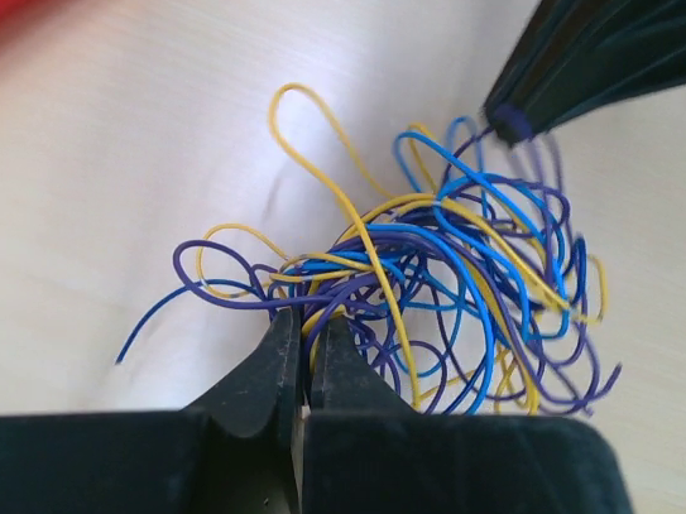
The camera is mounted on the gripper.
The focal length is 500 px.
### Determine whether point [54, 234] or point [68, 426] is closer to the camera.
Point [68, 426]

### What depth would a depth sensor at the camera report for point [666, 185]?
25.2 centimetres

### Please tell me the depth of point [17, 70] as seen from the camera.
21.0 centimetres

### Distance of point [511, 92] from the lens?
14.3 centimetres

